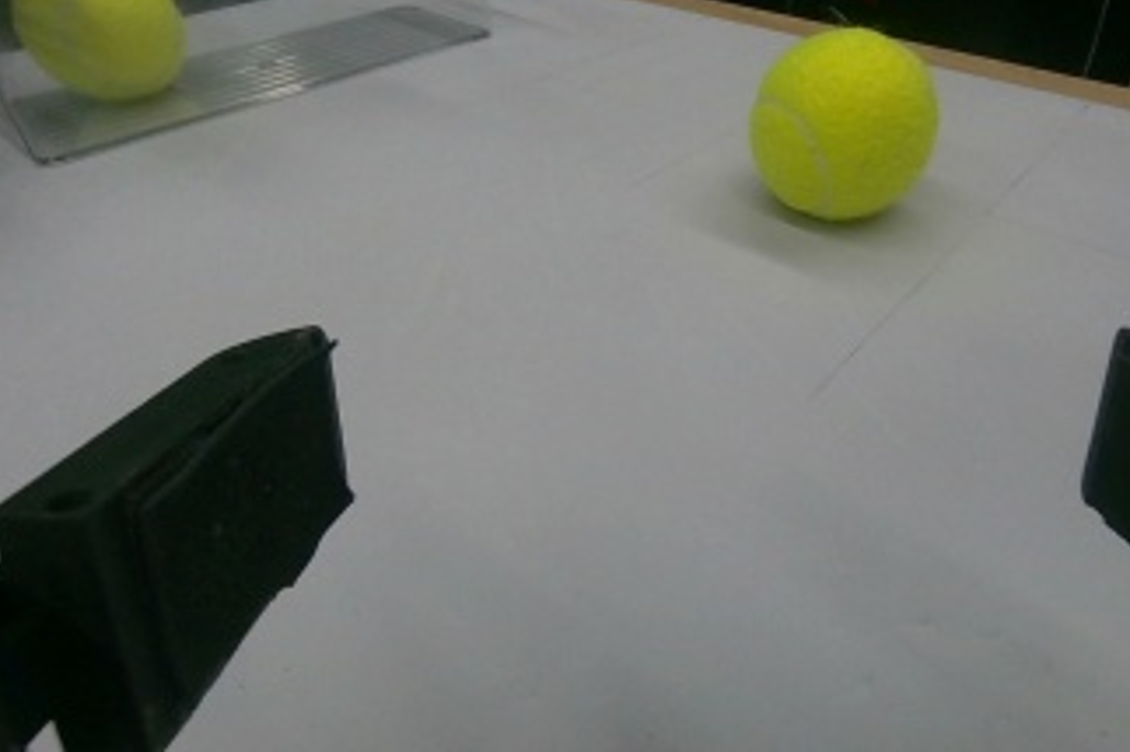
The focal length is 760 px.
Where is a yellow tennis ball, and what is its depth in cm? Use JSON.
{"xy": [844, 120], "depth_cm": 24.5}
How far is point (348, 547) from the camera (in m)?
0.169
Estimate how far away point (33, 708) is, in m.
0.056
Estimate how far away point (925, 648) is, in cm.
15.0
